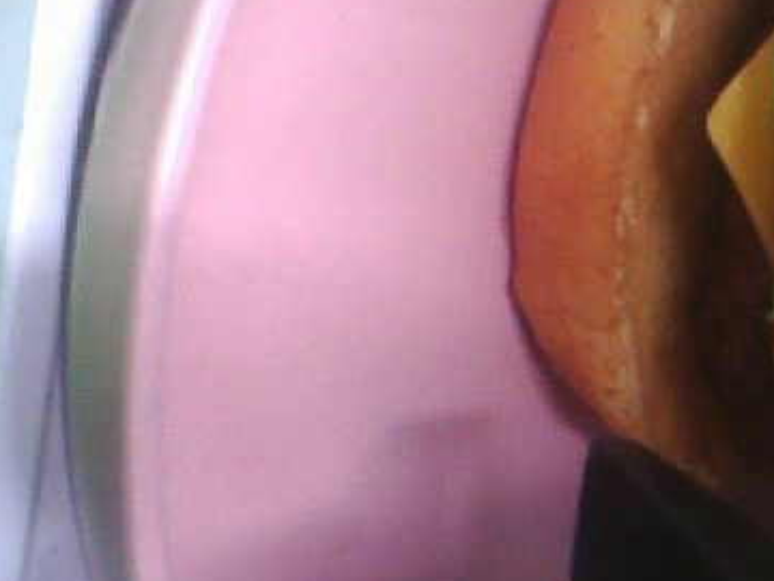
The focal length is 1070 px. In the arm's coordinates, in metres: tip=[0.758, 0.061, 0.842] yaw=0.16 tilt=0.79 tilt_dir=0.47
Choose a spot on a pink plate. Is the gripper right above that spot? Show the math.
Pink plate: at (330, 356)
Going straight down, the gripper lands at: (195, 476)
Offset right in the picture ≈ 0.024 m
Offset up in the picture ≈ 0.011 m
Picture right, in the arm's axes = (cos(yaw), sin(yaw)) = (cos(0.16), sin(0.16)) = (0.987, 0.159)
Picture up, in the arm's axes = (-sin(yaw), cos(yaw)) = (-0.159, 0.987)
Move = offset right × picture right + offset up × picture up = 0.024 × (0.987, 0.159) + 0.011 × (-0.159, 0.987) = (0.022, 0.015) m
New position = tip + move = (0.758, 0.061) + (0.022, 0.015) = (0.780, 0.076) m
Length of the move = √(0.022² + 0.015²) = 0.027 m
Lined up (within 0.02 m)? 0.027 ≥ 0.02, so no
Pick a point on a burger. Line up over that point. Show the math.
Burger: at (749, 181)
Going straight down, the gripper lands at: (195, 476)
Offset right in the picture ≈ 0.050 m
Offset up in the picture ≈ 0.036 m
Picture right, in the arm's axes = (cos(yaw), sin(yaw)) = (cos(0.16), sin(0.16)) = (0.987, 0.159)
Picture up, in the arm's axes = (-sin(yaw), cos(yaw)) = (-0.159, 0.987)
Move = offset right × picture right + offset up × picture up = 0.050 × (0.987, 0.159) + 0.036 × (-0.159, 0.987) = (0.044, 0.043) m
New position = tip + move = (0.758, 0.061) + (0.044, 0.043) = (0.802, 0.104) m
Length of the move = √(0.044² + 0.043²) = 0.062 m
Lined up already (within 0.02 m)? 0.062 ≥ 0.02, so no
